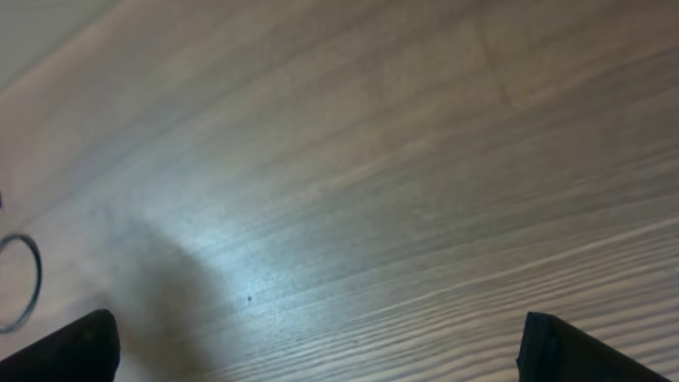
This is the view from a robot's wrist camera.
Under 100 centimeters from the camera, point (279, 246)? Yes.
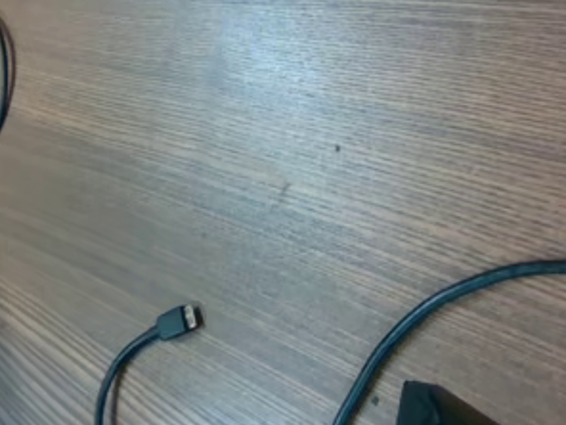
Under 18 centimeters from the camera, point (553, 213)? No.
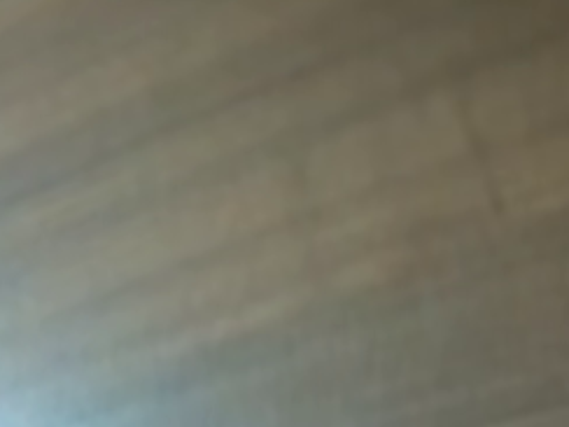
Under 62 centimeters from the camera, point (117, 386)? Yes.
